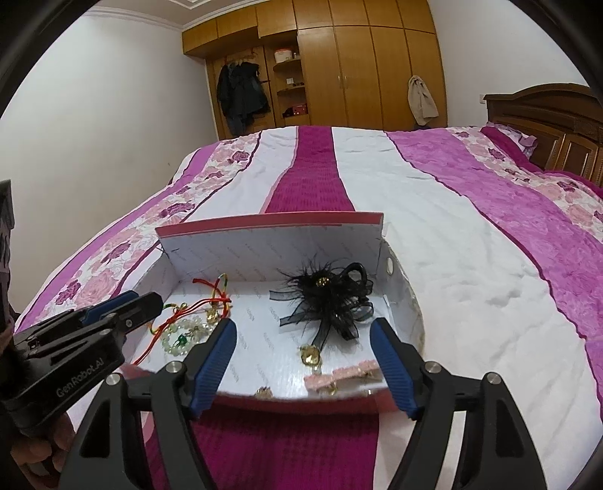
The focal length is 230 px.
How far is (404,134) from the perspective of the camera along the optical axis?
3.148 feet

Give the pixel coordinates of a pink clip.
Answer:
(345, 376)

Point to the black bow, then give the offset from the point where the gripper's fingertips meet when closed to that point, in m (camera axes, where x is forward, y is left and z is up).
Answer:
[331,297], offset (0.064, -0.024, 0.006)

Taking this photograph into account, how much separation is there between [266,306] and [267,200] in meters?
0.327

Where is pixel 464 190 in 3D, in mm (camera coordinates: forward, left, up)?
(455, -408, 178)

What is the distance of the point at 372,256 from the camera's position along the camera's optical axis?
9.34 inches

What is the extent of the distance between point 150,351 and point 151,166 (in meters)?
2.198

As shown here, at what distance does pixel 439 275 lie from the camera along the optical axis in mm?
232

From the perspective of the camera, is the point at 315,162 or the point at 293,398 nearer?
the point at 293,398

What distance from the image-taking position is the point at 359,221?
0.213 m

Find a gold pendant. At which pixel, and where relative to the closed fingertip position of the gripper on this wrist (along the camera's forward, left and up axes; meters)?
(311, 356), offset (0.049, -0.007, -0.041)

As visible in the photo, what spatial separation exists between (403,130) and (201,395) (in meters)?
2.718

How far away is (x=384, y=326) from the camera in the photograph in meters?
0.102

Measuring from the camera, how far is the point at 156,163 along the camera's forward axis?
1.763 meters

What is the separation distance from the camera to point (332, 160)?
85.0cm

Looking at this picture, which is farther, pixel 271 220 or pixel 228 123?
pixel 228 123

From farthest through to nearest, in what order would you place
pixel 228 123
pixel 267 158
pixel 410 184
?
pixel 228 123
pixel 267 158
pixel 410 184

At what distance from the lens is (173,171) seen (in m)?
2.018

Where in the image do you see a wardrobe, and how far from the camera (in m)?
[358, 68], 1.724 m

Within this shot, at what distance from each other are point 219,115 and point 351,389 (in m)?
3.502

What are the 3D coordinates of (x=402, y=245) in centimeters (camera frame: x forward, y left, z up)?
(29.3, -13.7, 2.2)
